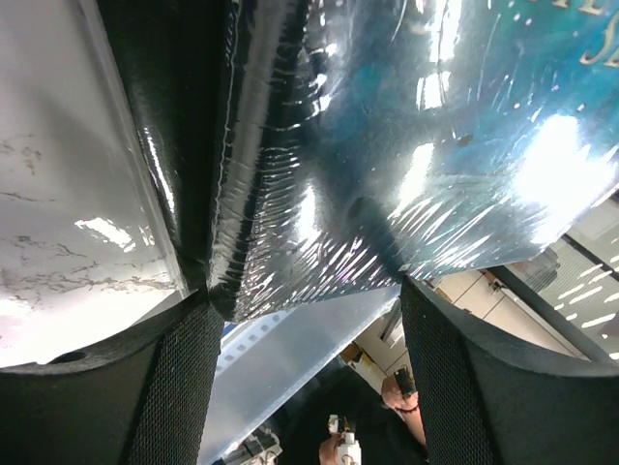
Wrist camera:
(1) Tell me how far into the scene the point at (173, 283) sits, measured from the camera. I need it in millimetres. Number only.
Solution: 163
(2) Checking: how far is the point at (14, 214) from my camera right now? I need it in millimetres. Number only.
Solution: 92
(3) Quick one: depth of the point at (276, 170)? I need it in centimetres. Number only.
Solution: 7.8
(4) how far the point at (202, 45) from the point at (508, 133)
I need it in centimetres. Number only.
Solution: 7.8
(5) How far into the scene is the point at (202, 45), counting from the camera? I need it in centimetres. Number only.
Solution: 7.8
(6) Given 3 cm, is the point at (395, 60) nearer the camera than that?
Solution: no
